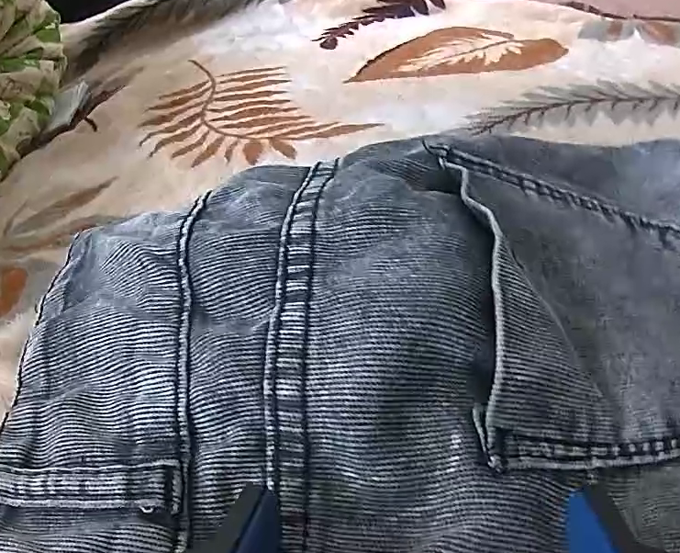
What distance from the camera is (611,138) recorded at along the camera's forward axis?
0.959 ft

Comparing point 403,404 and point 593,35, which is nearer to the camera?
point 403,404

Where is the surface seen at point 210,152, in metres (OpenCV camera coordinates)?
(-0.077, -0.073, 0.320)

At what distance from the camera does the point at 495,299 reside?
0.442 feet

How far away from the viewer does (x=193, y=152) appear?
323 mm

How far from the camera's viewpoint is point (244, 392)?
0.439 ft

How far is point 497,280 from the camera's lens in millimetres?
137

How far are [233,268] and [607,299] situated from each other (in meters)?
0.111

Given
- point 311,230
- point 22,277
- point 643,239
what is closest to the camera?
point 311,230

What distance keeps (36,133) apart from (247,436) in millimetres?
363

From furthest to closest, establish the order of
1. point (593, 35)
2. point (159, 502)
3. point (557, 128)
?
point (593, 35) > point (557, 128) > point (159, 502)

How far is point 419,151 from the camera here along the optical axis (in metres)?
0.197

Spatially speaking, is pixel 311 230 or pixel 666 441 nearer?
pixel 666 441

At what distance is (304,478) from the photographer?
12.2cm

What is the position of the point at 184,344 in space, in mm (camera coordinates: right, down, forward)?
(-42, 17, 147)

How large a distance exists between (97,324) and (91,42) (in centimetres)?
40.5

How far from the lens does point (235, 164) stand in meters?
0.306

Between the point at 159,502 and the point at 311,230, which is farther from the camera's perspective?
the point at 311,230

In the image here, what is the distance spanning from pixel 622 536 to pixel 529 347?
56 millimetres

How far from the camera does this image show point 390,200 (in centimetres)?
16.3

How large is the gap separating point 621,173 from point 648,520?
16.4 cm

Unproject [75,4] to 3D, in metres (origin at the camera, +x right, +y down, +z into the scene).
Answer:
(-0.313, -0.321, 0.549)
